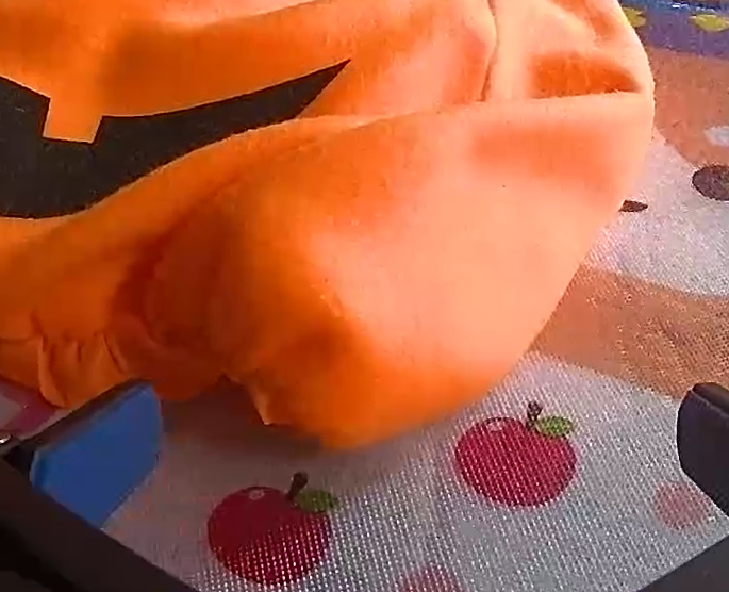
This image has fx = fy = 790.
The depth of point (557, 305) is 23.8 centimetres.
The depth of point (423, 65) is 26.0 centimetres.
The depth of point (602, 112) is 24.5 centimetres.
